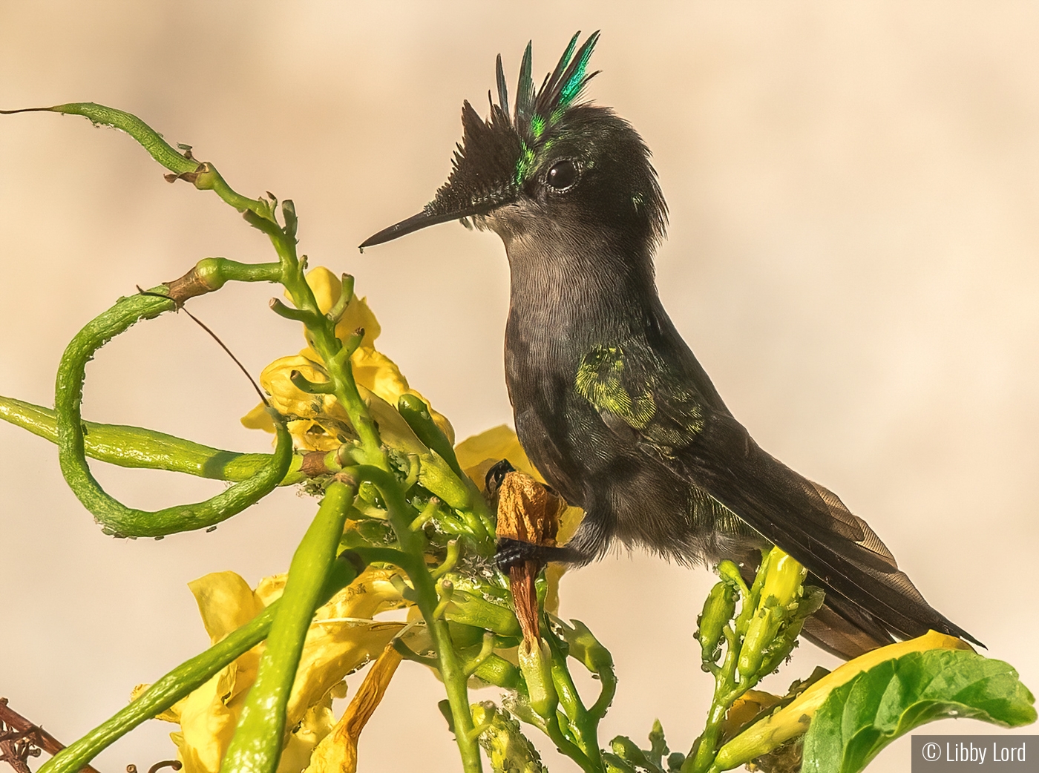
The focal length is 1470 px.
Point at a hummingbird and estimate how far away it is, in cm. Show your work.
Location: (636, 370)
Edges: (464, 105), (838, 656)
Apparent size = √((838 − 464)² + (656 − 105)²) = 666 px
Real size ≈ 7.1 cm
Distance = focal length × real size ÷ apparent size = 1470 × 7.1 ÷ 666 = 15.7 cm
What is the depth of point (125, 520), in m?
0.110
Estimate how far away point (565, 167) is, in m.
0.157
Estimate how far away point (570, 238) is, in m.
0.161
